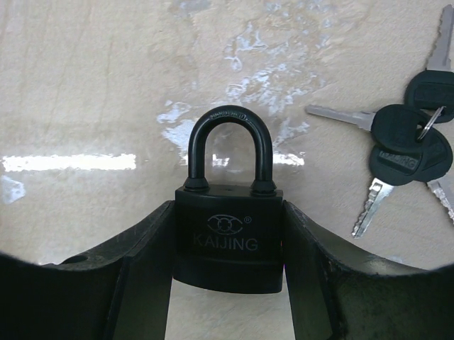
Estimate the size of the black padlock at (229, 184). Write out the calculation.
Real size: about 8.6 cm
Endpoints: (228, 292), (231, 105)
Size in pixels = sqrt((231 - 228)^2 + (292 - 105)^2) = 187 px
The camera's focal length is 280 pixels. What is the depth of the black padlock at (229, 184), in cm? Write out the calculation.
Depth = focal length * real size / size in pixels = 280 * 8.6 / 187 = 12.9 cm
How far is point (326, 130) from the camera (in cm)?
15.7
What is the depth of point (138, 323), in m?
0.081
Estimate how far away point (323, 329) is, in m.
0.077
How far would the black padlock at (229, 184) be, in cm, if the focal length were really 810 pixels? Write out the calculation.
Depth = focal length * real size / size in pixels = 810 * 8.6 / 187 = 37.3 cm
